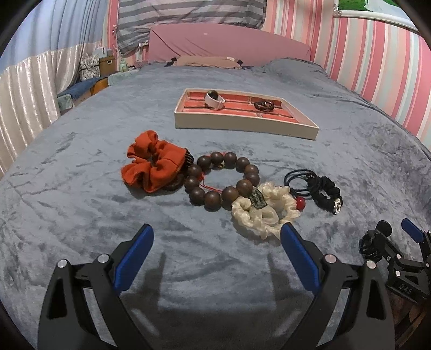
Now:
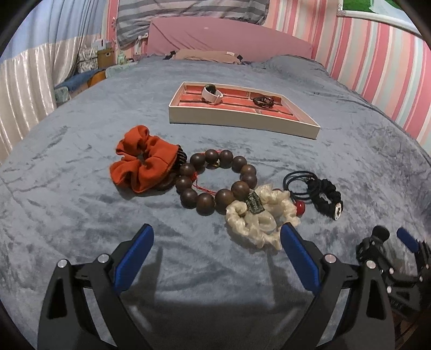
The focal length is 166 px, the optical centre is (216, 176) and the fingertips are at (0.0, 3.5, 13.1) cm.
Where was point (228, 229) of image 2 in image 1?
[234, 223]
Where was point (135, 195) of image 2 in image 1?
[146, 195]
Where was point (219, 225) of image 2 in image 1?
[225, 220]
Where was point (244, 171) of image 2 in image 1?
[247, 171]
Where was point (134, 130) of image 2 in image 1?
[144, 135]
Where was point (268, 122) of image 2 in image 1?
[269, 125]
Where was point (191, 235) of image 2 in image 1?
[200, 230]
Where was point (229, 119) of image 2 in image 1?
[232, 123]
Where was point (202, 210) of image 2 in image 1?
[209, 206]
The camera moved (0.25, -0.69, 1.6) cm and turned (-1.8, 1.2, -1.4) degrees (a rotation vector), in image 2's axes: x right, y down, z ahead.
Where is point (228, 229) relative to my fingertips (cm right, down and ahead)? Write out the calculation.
In image 1: (234, 223)
Lens distortion: small
With the camera's turn undone = (234, 223) rotated by (1.8, -1.2, 1.4) degrees = (229, 218)
Disparity in y = 218 - 229 = -11 px
Pixels from centre = 218 - 176 = 42 px
Depth = (focal length * move down - pixels from centre * move ahead) / disparity = (166 * (-0.69) - 42 * 1.6) / (-11) = (-114.54 - 67.2) / (-11) = -181.74 / (-11) = 16.5 cm
Right of the camera: about 1.3 cm
Down from the camera: about 5.4 cm
Offset = (right, down, depth) - fingertips = (1.3, 5.4, 16.5) - (0.0, 3.5, 13.1) = (1.3, 1.9, 3.4) cm
Between the fingers? no
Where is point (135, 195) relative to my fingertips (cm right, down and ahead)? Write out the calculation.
In image 1: (146, 195)
Lens distortion: small
With the camera's turn undone = (146, 195) rotated by (1.8, -1.2, 1.4) degrees = (142, 188)
Disparity in x = 142 - 135 = 7 px, too small to triangulate
Depth by eye: about 17.4 cm
Right of the camera: about -9.3 cm
Down from the camera: about 2.2 cm
Offset = (right, down, depth) - fingertips = (-9.3, 2.2, 17.4) - (0.0, 3.5, 13.1) = (-9.3, -1.3, 4.3) cm
Between the fingers? no
